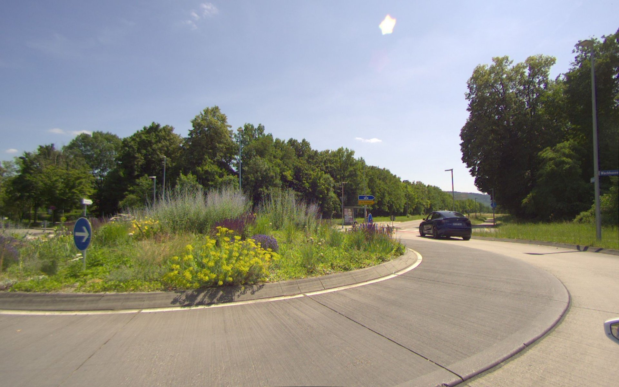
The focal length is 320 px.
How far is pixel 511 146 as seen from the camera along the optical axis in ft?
137

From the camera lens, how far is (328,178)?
58040mm

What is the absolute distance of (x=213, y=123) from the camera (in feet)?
169

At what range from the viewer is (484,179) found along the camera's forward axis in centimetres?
4445

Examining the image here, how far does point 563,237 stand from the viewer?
47.5 feet

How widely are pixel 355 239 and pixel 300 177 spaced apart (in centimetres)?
5233

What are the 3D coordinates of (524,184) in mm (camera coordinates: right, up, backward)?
(27078, 1415, -40434)

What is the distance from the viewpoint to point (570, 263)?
862 cm

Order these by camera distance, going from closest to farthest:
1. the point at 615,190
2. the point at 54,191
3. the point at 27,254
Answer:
the point at 27,254
the point at 615,190
the point at 54,191

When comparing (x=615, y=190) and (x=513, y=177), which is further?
(x=513, y=177)

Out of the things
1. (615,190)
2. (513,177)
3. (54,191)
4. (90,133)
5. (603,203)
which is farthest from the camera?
(90,133)

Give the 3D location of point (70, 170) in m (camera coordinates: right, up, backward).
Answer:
(-34.80, 3.51, -45.85)

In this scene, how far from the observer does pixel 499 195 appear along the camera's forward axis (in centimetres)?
4482

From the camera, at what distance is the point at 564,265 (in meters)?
8.22

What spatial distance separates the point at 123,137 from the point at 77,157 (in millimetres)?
8885

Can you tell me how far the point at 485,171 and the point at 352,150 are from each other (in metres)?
35.1

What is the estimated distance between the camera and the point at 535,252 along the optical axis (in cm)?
1106

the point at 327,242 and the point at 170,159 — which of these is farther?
the point at 170,159

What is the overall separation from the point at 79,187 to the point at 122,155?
27.5 ft

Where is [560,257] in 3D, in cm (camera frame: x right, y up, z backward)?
(749, -179, -956)

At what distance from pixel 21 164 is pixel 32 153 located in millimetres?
2418

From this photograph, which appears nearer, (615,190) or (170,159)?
(615,190)

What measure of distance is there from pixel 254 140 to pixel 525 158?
39.4 metres
